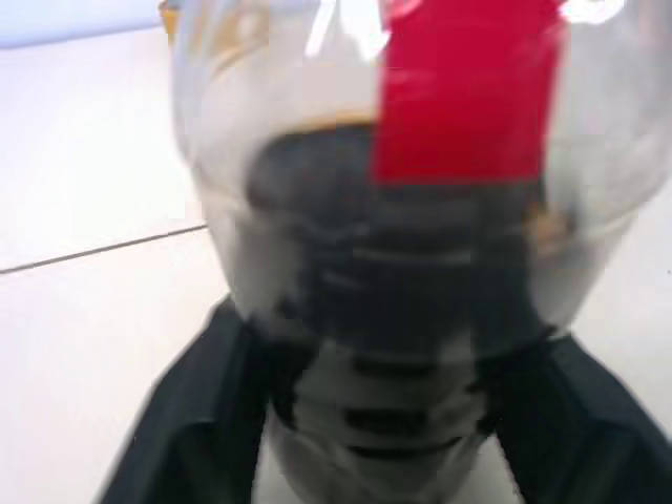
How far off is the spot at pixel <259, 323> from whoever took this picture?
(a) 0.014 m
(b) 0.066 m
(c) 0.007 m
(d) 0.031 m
(b)
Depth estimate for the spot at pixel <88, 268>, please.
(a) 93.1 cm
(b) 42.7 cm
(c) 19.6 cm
(c)
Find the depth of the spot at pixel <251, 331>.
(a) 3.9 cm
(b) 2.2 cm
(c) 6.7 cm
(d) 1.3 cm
(c)
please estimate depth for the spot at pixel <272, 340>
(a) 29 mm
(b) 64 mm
(b)
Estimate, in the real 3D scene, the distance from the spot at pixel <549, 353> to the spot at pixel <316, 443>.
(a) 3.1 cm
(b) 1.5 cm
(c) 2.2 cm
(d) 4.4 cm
(d)
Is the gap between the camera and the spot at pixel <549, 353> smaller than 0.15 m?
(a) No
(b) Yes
(b)
